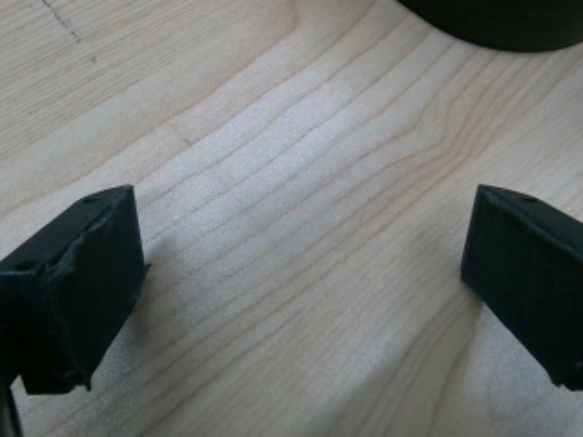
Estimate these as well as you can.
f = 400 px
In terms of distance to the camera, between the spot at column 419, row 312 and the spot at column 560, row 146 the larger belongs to the spot at column 560, row 146.
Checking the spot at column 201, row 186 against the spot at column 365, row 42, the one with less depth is the spot at column 201, row 186.
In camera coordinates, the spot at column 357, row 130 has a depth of 0.12 m.
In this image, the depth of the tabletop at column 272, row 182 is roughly 0.11 m.
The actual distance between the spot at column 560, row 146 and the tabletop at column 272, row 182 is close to 0.09 m.
